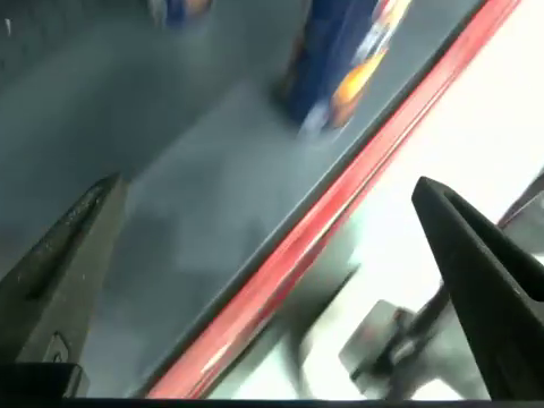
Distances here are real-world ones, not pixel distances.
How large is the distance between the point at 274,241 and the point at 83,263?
223 mm

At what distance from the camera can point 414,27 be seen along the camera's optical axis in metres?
0.389

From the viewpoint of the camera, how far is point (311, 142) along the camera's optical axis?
1.101ft

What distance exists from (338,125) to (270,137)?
59 mm

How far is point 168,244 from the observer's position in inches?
11.55

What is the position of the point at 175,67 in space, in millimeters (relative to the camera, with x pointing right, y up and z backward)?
(-90, 127, -344)

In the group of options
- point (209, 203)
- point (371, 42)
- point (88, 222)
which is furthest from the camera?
point (209, 203)

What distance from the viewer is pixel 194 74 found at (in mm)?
344

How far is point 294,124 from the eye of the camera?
13.35 inches

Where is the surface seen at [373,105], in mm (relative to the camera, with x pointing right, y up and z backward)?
(92, 89, -354)

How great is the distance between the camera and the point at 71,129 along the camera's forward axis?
31.5 centimetres

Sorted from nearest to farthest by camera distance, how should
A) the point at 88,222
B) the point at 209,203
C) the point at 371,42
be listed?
the point at 88,222 < the point at 371,42 < the point at 209,203

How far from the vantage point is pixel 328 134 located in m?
0.340

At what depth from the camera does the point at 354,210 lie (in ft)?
1.107

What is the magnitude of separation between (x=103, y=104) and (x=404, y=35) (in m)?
0.296

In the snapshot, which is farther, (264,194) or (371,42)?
(264,194)

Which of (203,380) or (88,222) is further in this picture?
(203,380)

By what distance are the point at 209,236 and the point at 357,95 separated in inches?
6.25

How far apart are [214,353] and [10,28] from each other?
1.043 ft

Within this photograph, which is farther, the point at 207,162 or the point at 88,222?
the point at 207,162

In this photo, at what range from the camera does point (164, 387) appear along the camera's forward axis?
0.262 meters

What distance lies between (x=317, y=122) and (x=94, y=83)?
0.205 metres

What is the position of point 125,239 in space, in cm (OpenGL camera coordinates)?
(-11.7, -2.9, -29.1)
